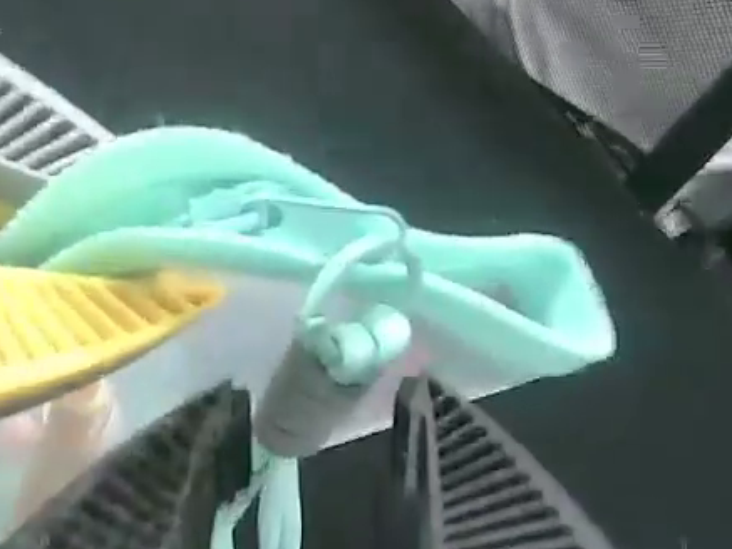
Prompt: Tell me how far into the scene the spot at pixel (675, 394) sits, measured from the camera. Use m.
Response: 0.419

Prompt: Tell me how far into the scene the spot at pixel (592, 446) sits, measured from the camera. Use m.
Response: 0.383

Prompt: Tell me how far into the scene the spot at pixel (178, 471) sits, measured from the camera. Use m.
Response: 0.101

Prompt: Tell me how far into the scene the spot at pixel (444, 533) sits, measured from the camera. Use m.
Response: 0.091

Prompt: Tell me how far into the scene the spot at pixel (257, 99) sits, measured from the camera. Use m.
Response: 0.430

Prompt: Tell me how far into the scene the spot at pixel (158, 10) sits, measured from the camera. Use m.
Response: 0.441

